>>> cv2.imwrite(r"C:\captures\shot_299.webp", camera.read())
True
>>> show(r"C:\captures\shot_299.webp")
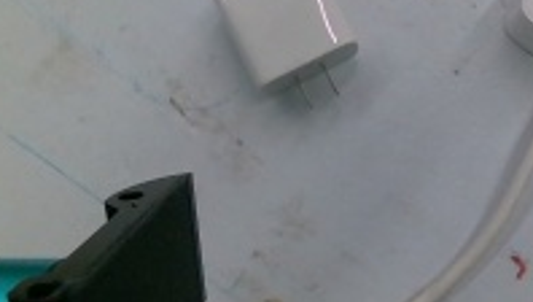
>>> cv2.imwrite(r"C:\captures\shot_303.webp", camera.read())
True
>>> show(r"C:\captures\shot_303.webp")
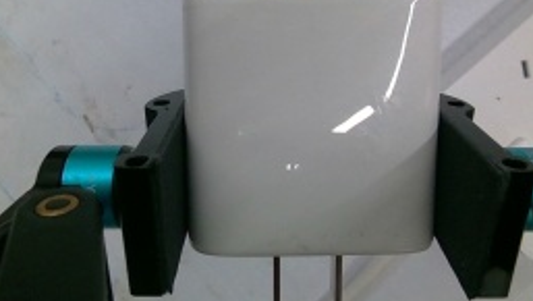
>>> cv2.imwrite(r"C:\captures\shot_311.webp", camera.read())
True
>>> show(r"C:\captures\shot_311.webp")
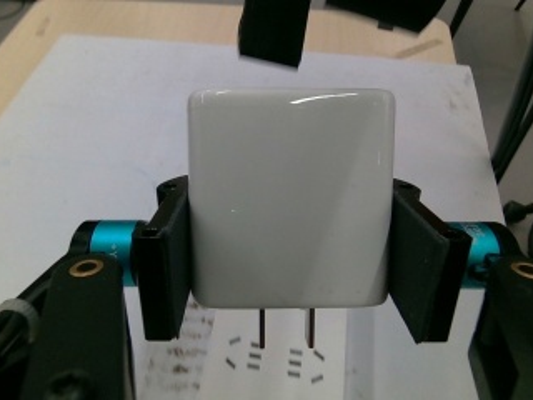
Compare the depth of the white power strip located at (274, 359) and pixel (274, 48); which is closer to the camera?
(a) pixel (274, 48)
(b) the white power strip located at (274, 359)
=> a
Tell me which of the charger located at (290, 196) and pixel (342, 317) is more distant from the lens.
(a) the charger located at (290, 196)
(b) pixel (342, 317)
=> b
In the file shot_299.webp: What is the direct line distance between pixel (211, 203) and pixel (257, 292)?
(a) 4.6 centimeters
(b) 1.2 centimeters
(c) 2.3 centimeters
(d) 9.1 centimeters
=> a
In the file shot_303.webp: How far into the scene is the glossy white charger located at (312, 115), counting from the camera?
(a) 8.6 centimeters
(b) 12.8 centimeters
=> a
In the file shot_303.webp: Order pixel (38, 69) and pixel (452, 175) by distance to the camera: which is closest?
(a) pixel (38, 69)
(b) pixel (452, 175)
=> b
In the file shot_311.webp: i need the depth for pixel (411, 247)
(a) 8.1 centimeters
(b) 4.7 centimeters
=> a
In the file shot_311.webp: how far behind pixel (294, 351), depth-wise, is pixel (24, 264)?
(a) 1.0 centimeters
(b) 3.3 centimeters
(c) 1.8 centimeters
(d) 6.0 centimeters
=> d
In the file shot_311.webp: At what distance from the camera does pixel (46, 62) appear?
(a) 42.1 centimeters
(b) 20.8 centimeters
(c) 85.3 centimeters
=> a
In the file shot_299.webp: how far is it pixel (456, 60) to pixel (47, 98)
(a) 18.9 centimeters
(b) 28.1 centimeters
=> a
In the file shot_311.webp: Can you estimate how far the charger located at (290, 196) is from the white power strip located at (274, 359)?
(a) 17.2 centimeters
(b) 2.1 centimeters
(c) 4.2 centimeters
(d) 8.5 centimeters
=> a
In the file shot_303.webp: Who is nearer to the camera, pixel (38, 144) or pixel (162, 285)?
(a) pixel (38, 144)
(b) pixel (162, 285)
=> b
